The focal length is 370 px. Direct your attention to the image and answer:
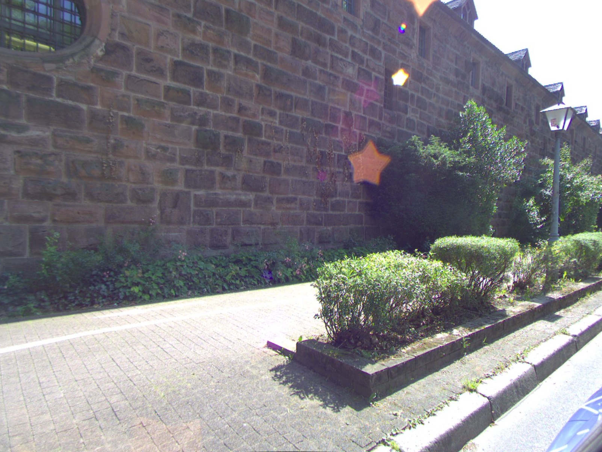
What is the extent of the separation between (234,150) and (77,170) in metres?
3.14

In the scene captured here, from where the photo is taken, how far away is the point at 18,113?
5577 mm

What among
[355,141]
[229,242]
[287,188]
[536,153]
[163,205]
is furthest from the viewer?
[536,153]

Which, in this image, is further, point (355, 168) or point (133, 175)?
point (355, 168)

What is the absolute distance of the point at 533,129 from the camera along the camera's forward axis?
2102cm

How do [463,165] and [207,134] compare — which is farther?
[463,165]

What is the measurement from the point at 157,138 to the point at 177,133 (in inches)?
16.1

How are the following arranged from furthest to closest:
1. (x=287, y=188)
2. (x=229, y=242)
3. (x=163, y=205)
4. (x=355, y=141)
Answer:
(x=355, y=141) > (x=287, y=188) > (x=229, y=242) > (x=163, y=205)

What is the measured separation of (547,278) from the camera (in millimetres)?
7075

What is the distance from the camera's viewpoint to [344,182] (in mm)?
10658

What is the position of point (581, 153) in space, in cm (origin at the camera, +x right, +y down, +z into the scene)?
(2110, -529, 2854)

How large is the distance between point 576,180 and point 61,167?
69.1ft

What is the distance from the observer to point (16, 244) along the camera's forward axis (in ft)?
18.4

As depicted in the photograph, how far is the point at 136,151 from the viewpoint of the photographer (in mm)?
6735

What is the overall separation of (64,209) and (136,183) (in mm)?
1242

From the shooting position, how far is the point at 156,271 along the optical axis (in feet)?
19.6

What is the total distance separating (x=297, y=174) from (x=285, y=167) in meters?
0.42

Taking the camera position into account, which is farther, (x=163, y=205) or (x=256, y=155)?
(x=256, y=155)

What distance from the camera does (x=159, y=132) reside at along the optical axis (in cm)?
700

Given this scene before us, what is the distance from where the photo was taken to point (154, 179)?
700 cm

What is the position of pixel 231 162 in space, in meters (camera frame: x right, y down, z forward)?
(-1.52, -1.33, 8.05)

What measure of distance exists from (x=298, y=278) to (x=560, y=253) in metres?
4.85

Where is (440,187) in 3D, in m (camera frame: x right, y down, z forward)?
(4.21, -1.11, 11.39)
